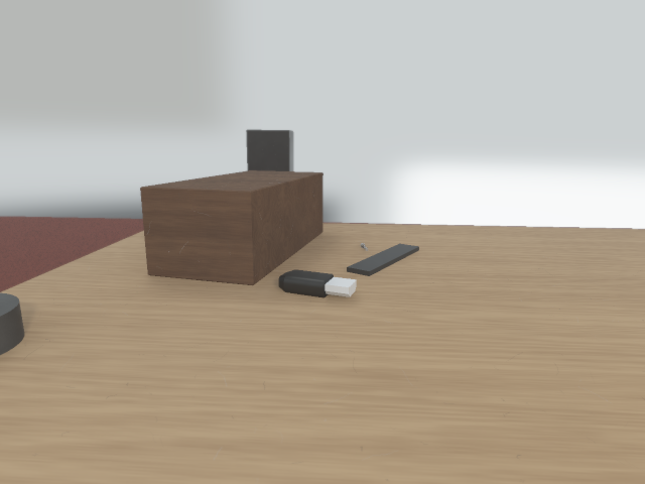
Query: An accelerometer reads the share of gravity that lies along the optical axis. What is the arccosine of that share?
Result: Around 77 degrees
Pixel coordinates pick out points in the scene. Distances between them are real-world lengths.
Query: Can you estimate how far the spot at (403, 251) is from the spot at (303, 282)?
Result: Around 14cm
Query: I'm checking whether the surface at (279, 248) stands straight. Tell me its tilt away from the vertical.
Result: Around 0 degrees
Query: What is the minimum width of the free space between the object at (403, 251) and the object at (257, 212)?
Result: Around 6cm
